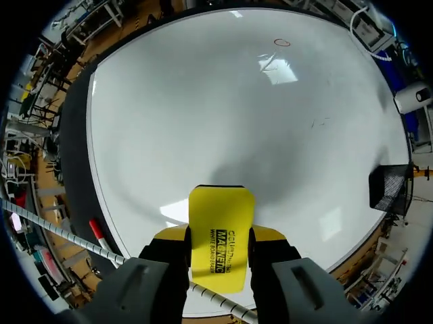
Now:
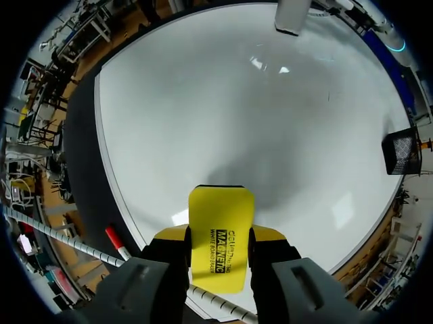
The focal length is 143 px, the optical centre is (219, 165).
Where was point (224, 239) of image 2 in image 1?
moved
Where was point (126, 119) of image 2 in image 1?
[110, 127]
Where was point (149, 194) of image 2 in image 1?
[124, 199]
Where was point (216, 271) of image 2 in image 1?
moved
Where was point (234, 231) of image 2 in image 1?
moved
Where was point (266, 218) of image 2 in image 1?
hidden
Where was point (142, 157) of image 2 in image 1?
[120, 166]
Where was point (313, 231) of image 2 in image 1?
hidden
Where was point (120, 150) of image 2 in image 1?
[104, 156]
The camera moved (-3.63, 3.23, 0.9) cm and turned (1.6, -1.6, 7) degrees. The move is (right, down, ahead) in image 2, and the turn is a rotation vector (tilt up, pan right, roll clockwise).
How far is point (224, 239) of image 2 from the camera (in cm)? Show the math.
Same point in image 1: it moved, so can't triangulate
Depth by eye ≈ 9.0 cm
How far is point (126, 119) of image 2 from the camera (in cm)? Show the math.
Same point in image 1: (110, 127)
Lens distortion: too large to triangulate
Depth by eye ≈ 16.5 cm
